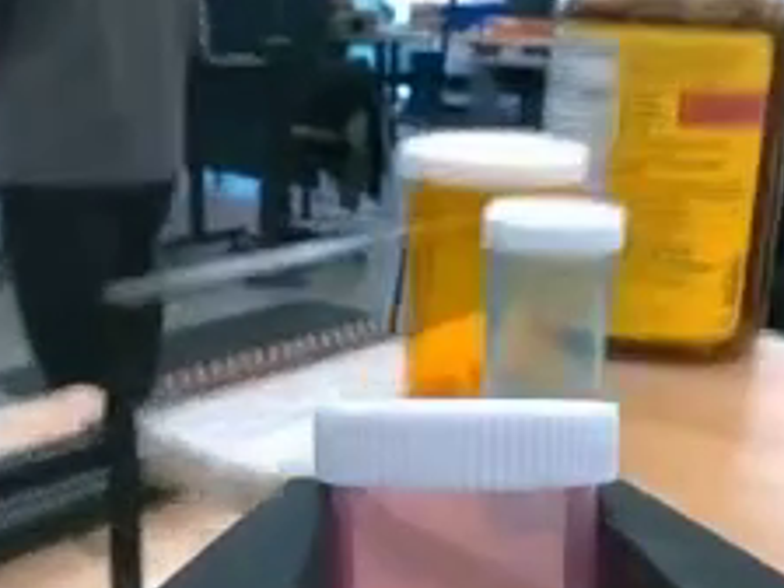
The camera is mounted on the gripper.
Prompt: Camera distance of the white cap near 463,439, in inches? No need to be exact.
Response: Approximately 4 inches.

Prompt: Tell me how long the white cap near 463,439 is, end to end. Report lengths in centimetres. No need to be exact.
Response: Maybe 3 centimetres.

